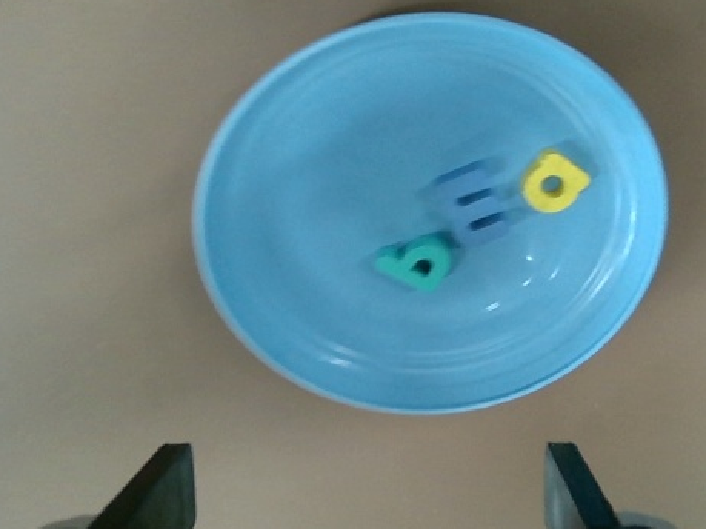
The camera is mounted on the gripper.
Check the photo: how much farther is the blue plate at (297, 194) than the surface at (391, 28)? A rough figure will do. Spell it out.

Fifty-five millimetres.

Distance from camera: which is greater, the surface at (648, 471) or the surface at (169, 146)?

The surface at (648, 471).

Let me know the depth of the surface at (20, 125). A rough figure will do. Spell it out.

Two hundred fifty-five millimetres.

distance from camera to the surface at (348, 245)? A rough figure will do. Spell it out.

Two hundred seventy-four millimetres.

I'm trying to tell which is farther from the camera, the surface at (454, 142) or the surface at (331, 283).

The surface at (331, 283).

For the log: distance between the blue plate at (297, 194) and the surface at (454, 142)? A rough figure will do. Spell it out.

Seventy-one millimetres.

